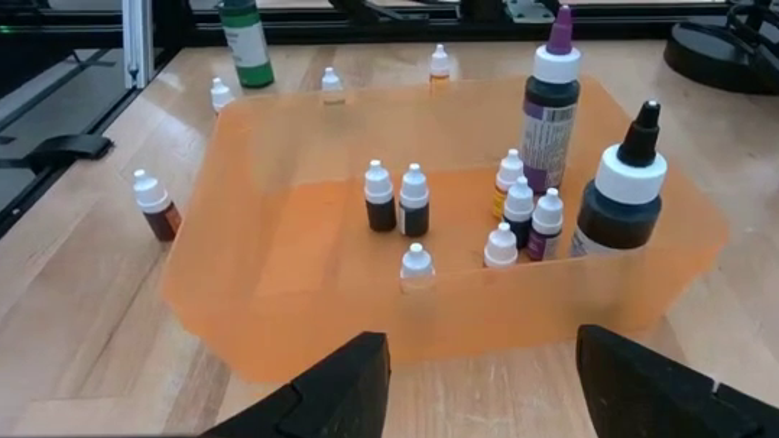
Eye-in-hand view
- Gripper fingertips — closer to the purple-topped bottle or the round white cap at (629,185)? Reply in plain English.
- the round white cap
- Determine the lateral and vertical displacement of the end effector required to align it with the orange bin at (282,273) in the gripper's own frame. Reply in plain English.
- It's 0.106 m left and 0.050 m down.
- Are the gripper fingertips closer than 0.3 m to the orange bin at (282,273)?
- Yes
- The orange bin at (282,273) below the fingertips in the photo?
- No.
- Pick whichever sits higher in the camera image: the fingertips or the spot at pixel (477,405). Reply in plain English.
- The fingertips are higher in the camera image.
